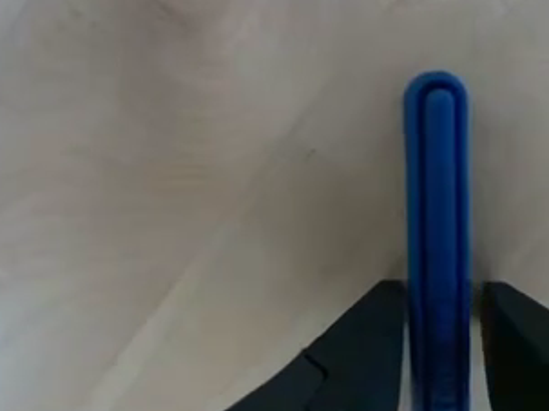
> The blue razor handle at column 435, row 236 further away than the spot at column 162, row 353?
No.
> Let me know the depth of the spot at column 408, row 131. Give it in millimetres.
Roughly 97 mm.
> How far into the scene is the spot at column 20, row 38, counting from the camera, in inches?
Roughly 4.2 in.
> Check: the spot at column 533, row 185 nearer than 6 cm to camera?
No.
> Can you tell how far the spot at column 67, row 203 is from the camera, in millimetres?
Roughly 113 mm.
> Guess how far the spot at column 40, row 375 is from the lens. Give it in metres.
Roughly 0.125 m.
